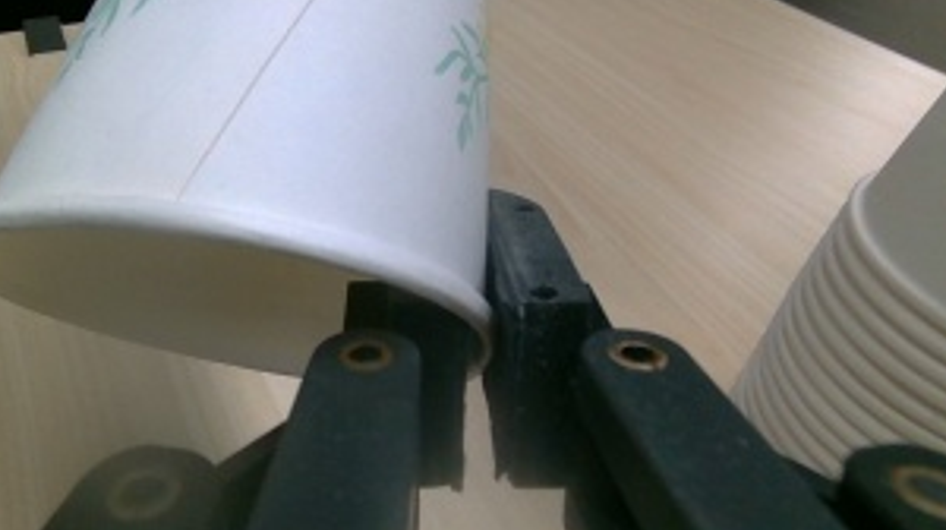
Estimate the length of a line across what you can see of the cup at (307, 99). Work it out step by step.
True size ≈ 5.8 cm
Edges: (46, 98), (488, 101)
Apparent size = √((488 − 46)² + (101 − 98)²) = 442 px
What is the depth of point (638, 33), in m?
0.471
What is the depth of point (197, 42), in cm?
7.9
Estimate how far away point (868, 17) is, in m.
1.370
